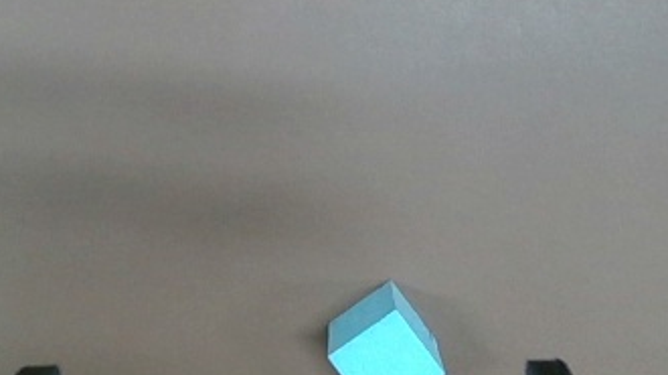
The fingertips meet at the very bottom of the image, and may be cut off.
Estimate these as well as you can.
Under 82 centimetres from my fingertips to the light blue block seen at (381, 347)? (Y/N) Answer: Y
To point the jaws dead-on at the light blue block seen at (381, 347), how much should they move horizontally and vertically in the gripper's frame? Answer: 3.6 centimetres right / 15.9 centimetres down
